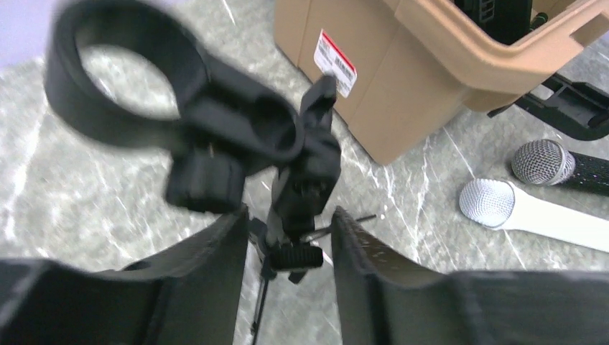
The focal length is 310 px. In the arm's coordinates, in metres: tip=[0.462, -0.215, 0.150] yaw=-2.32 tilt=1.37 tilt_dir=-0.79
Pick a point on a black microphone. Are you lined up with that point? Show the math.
Black microphone: pixel (553, 162)
Where the gripper would land if it went straight down: (291, 210)
Gap right in the picture ≈ 0.277 m
Gap up in the picture ≈ 0.102 m
Picture right, in the arm's axes = (cos(yaw), sin(yaw)) = (cos(-2.32), sin(-2.32)) = (-0.681, -0.732)
Picture up, in the arm's axes = (-sin(yaw), cos(yaw)) = (0.732, -0.681)
Move = gap right × picture right + gap up × picture up = 0.277 × (-0.681, -0.732) + 0.102 × (0.732, -0.681) = (-0.114, -0.272) m
New position = tip + move = (0.462, -0.215) + (-0.114, -0.272) = (0.348, -0.487) m
Distance to move = √((-0.114)² + (-0.272)²) = 0.295 m
Lined up (within 0.02 m)? 0.295 ≥ 0.02, so no
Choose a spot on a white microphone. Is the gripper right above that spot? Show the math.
White microphone: pixel (531, 215)
Where the gripper would land if it went straight down: (291, 210)
Gap right in the picture ≈ 0.242 m
Gap up in the picture ≈ 0.047 m
Picture right, in the arm's axes = (cos(yaw), sin(yaw)) = (cos(-2.32), sin(-2.32)) = (-0.681, -0.732)
Picture up, in the arm's axes = (-sin(yaw), cos(yaw)) = (0.732, -0.681)
Move = gap right × picture right + gap up × picture up = 0.242 × (-0.681, -0.732) + 0.047 × (0.732, -0.681) = (-0.130, -0.209) m
New position = tip + move = (0.462, -0.215) + (-0.130, -0.209) = (0.332, -0.424) m
Distance to move = √((-0.130)² + (-0.209)²) = 0.246 m
Lined up (within 0.02 m)? 0.246 ≥ 0.02, so no
